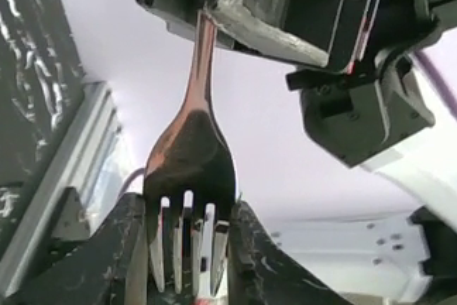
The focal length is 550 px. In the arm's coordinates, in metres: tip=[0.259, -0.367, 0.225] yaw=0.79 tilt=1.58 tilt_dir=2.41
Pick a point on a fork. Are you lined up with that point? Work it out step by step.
Fork: pixel (189, 191)
Spot straight below the gripper: (192, 212)
Error right in the image ≈ -0.008 m
Error up in the image ≈ 0.000 m
Image right, in the arm's axes = (cos(yaw), sin(yaw)) = (cos(0.79), sin(0.79)) = (0.704, 0.710)
Image up, in the arm's axes = (-sin(yaw), cos(yaw)) = (-0.710, 0.704)
Move = error right * image right + error up * image up = -0.008 * (0.704, 0.710) + 0.000 * (-0.710, 0.704) = (-0.006, -0.006) m
Target = tip + move = (0.259, -0.367) + (-0.006, -0.006) = (0.253, -0.373) m
Distance to move = sqrt((-0.006)^2 + (-0.006)^2) = 0.008 m
Lined up (within 0.02 m)? 0.008 < 0.02, so yes
